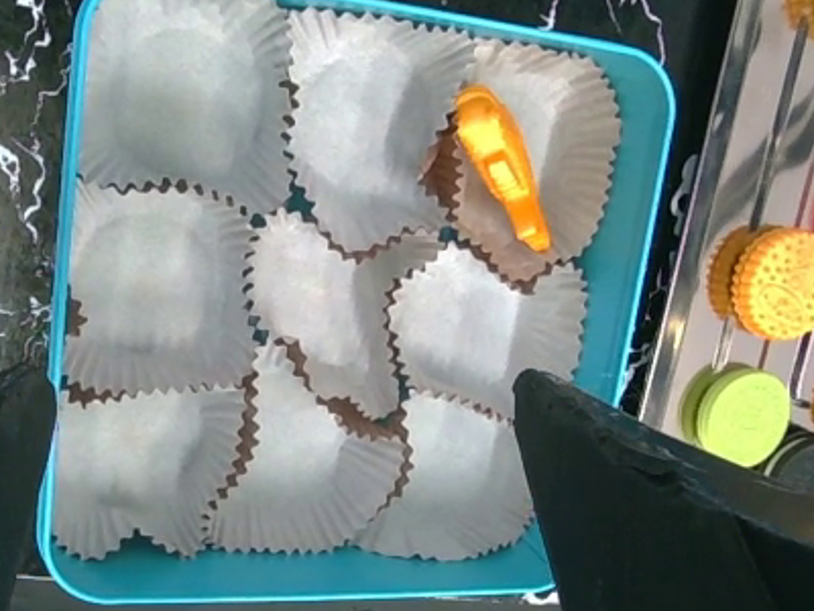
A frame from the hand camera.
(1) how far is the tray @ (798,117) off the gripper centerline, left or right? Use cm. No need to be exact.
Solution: Right: 21 cm.
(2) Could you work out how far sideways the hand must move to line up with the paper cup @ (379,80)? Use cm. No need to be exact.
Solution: Right: 3 cm.
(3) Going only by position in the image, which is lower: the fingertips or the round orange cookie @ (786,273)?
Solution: The fingertips.
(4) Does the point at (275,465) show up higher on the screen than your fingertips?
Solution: No.
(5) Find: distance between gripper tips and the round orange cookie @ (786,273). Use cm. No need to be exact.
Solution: 27 cm.
